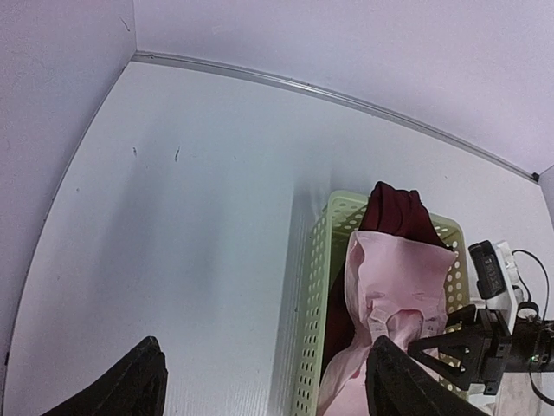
Taking depth into account, the dark red garment at pixel [394, 212] and pixel [421, 380] are 11 in apart.
Seen from the camera, the dark red garment at pixel [394, 212] lies at a depth of 13 in.
The extra depth of pixel [77, 109] over pixel [380, 360] is 11 in.
From the pink bra at pixel [394, 286] to pixel [380, 360] it is 10 in.
Measured from the camera, the pink bra at pixel [394, 286] is 12 in away.
